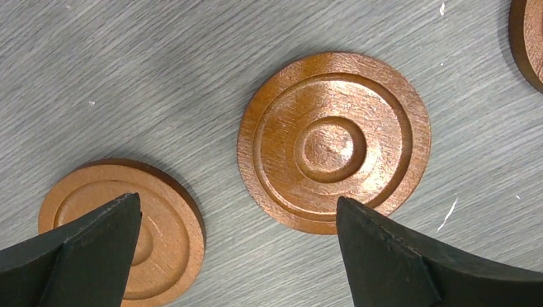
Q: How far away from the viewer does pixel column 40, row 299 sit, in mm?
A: The depth is 72 mm.
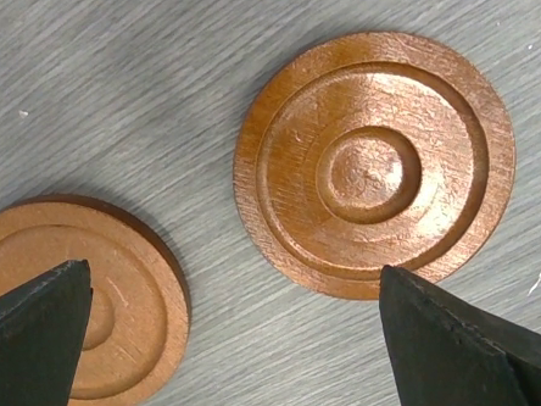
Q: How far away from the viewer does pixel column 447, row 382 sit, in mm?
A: The depth is 102 mm.
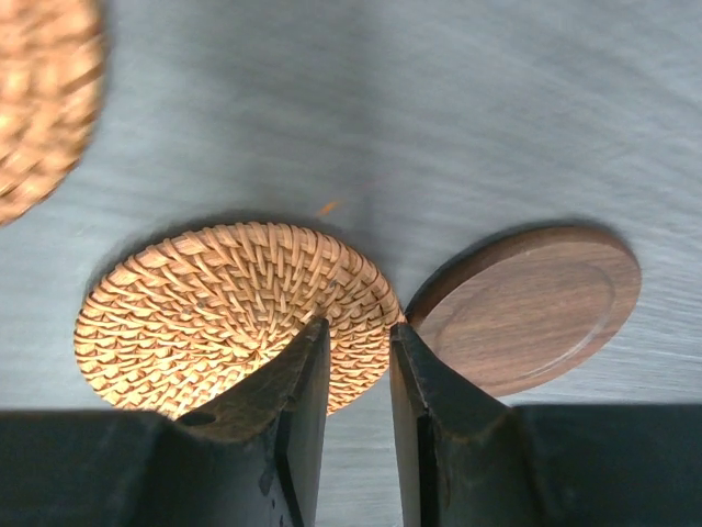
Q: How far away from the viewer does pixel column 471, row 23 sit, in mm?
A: The depth is 100 mm.
